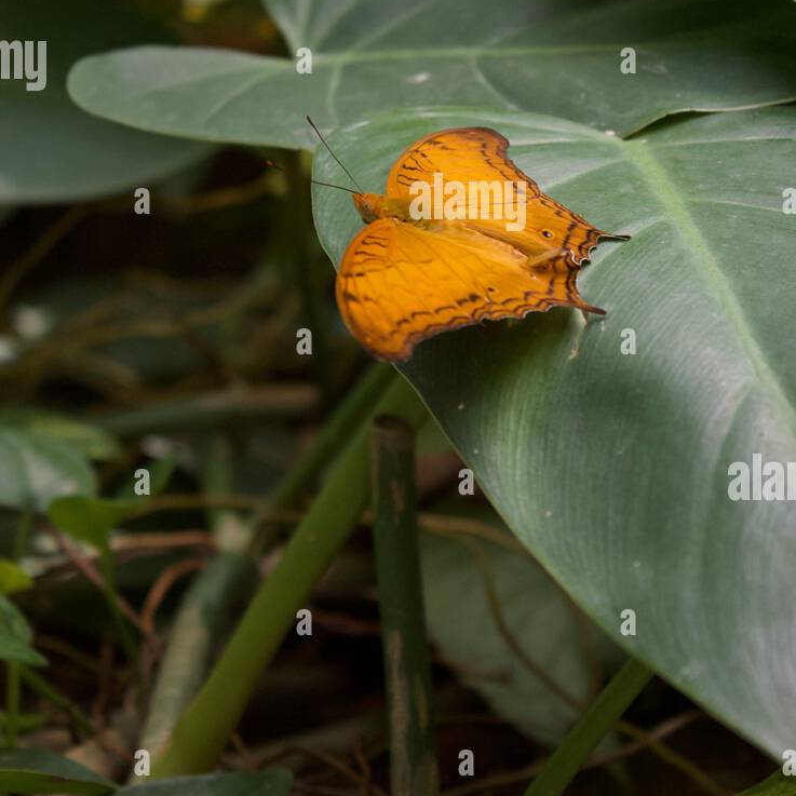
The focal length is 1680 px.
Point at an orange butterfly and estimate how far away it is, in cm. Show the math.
Location: (457, 244)
Edges: (337, 286), (628, 235)
Size in pixels = √((628 − 337)² + (286 − 235)²) = 295 px
Physical size ≈ 7.1 cm
Depth = focal length × physical size / size in pixels = 1680 × 7.1 / 295 = 40.4 cm
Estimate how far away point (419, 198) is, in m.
0.43
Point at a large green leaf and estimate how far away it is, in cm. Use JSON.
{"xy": [489, 36], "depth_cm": 55.8}
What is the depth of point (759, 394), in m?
0.37
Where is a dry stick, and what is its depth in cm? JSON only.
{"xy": [407, 668], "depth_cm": 46.3}
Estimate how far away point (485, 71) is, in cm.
53.5
